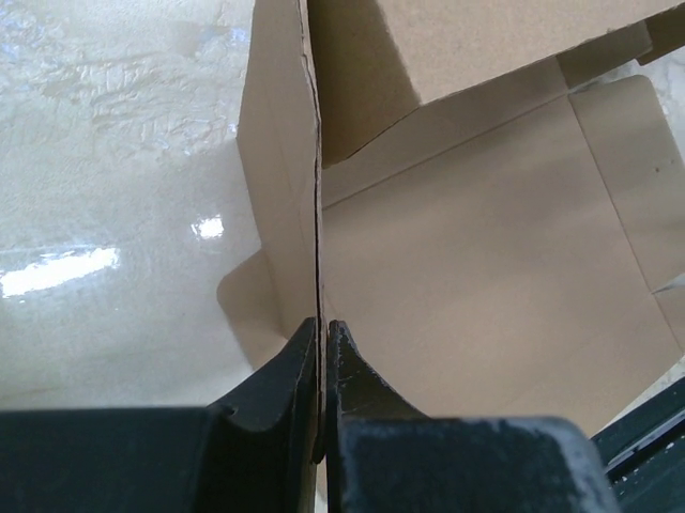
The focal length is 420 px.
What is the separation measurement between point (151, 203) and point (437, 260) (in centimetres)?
18.1

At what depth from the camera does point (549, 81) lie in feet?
1.068

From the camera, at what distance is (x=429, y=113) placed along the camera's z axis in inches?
11.36

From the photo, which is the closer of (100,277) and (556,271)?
(100,277)

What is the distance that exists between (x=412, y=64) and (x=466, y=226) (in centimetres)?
21.0

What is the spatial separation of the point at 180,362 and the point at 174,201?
3.55 inches

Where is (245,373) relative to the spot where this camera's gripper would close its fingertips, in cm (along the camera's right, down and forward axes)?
(-5.2, 4.1, 9.3)

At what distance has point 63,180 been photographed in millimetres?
217

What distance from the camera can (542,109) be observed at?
1.056 feet

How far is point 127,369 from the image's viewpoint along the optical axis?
8.72 inches

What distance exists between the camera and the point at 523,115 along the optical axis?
31.6 centimetres

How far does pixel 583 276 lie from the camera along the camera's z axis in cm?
32.7

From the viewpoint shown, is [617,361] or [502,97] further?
[617,361]

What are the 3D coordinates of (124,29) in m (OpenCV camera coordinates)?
(-0.125, -0.129, 0.230)

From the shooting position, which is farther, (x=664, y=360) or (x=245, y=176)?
(x=664, y=360)

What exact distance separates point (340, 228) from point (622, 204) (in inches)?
9.78

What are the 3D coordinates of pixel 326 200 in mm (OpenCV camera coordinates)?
(-14, -37, 262)

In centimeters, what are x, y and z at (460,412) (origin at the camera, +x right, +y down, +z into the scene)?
(7.6, 10.4, 28.5)

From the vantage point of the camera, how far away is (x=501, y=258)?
30.1cm

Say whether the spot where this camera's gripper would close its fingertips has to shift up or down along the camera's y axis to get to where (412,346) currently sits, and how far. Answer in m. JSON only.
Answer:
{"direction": "down", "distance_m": 0.033}

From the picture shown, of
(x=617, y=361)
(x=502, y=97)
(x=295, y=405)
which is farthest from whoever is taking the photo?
(x=617, y=361)

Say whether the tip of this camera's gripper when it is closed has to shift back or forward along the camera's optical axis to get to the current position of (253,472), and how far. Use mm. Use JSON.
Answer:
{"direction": "back", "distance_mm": 101}

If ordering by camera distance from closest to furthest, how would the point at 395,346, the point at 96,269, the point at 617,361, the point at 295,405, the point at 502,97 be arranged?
1. the point at 295,405
2. the point at 96,269
3. the point at 395,346
4. the point at 502,97
5. the point at 617,361

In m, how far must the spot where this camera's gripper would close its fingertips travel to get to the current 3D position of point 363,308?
0.119

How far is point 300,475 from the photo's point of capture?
0.067 metres

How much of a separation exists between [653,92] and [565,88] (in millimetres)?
101

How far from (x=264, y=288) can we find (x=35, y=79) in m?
0.162
